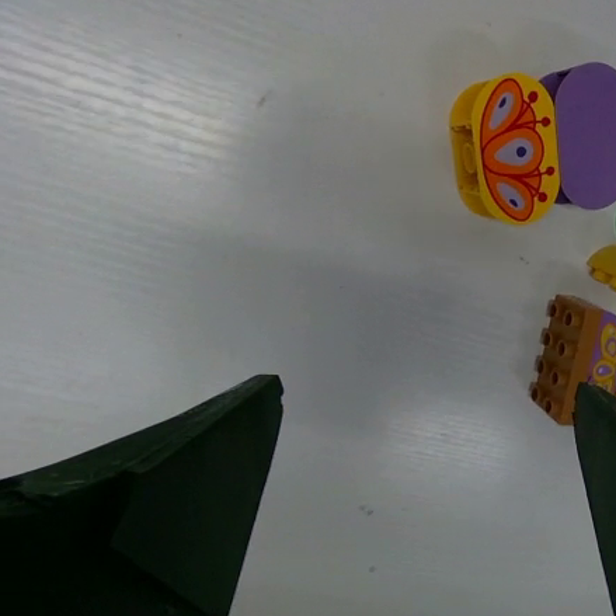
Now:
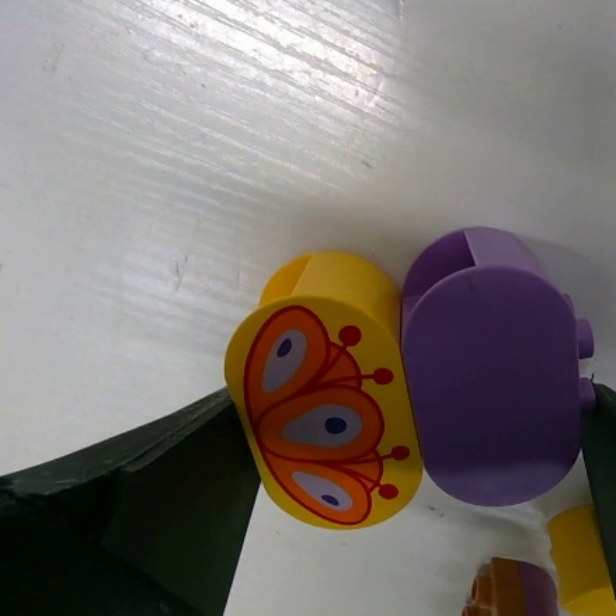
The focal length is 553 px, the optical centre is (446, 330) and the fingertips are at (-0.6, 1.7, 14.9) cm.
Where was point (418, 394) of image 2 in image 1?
[561, 134]
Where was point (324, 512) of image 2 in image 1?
[510, 211]
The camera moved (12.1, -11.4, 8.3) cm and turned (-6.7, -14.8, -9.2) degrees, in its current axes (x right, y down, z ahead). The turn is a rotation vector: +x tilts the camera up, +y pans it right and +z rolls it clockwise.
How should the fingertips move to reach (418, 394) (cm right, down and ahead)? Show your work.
Same point in image 1: (561, 134)
Lens distortion: small
Without the rotation = (561, 134) rotated by (6.7, 14.8, 9.2) degrees = (775, 69)
Disparity in x = 775 - 418 = 357 px
Pixels from centre = 775 - 446 = 329 px
Depth = (focal length * move right - pixels from centre * move ahead) / disparity = (553 * 12.1 - 329 * 8.3) / 357 = (6691.3 - 2730.7) / 357 = 3960.6 / 357 = 11.1 cm
Right of the camera = (x - centre x) * depth / focal length = (418 - 446) * 11.1 / 553 = -0.6 cm
Down from the camera = (y - centre y) * depth / focal length = (394 - 330) * 11.1 / 553 = 1.3 cm
From the fingertips = (right, down, depth) - fingertips = (-0.6, 1.3, 11.1) - (-0.6, 1.7, 14.9) = (0.0, -0.4, -3.8) cm
Would the fingertips close on that exact spot? no
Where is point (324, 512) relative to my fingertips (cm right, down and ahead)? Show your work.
Same point in image 1: (510, 211)
Lens distortion: small
Without the rotation = (510, 211) rotated by (6.7, 14.8, 9.2) degrees = (694, 155)
Disparity in x = 694 - 324 = 370 px
Pixels from centre = 694 - 446 = 248 px
Depth = (focal length * move right - pixels from centre * move ahead) / disparity = (553 * 12.1 - 248 * 8.3) / 370 = (6691.3 - 2058.4) / 370 = 4632.9 / 370 = 12.5 cm
Right of the camera = (x - centre x) * depth / focal length = (324 - 446) * 12.5 / 553 = -2.8 cm
Down from the camera = (y - centre y) * depth / focal length = (512 - 330) * 12.5 / 553 = 4.1 cm
From the fingertips = (right, down, depth) - fingertips = (-2.8, 4.1, 12.5) - (-0.6, 1.7, 14.9) = (-2.2, 2.4, -2.4) cm
Would the fingertips close on that exact spot? maybe
